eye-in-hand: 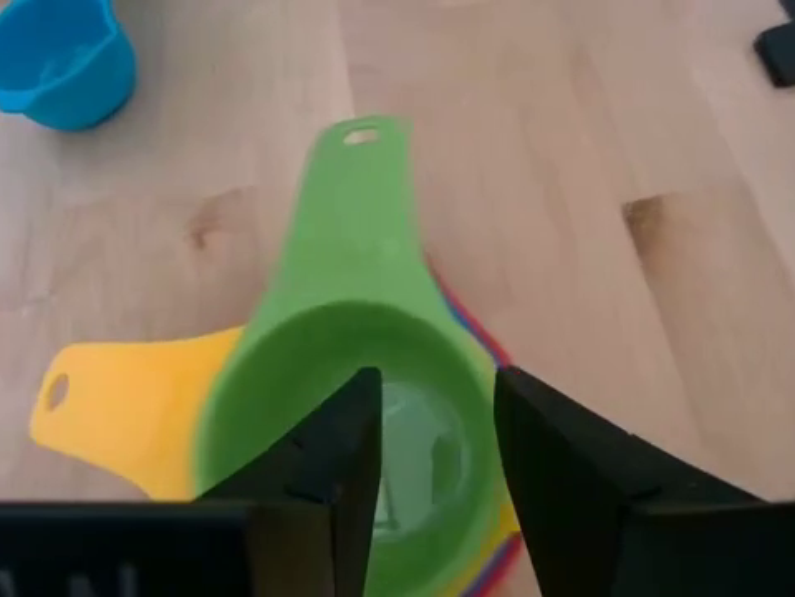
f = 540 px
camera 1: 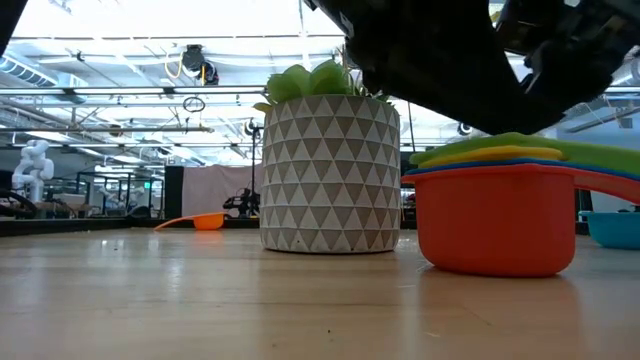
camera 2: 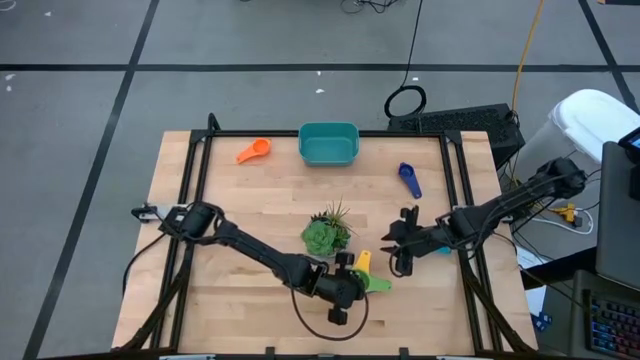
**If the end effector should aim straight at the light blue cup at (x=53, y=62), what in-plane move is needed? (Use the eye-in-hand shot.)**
Left 7.0 in; up 3.1 in.

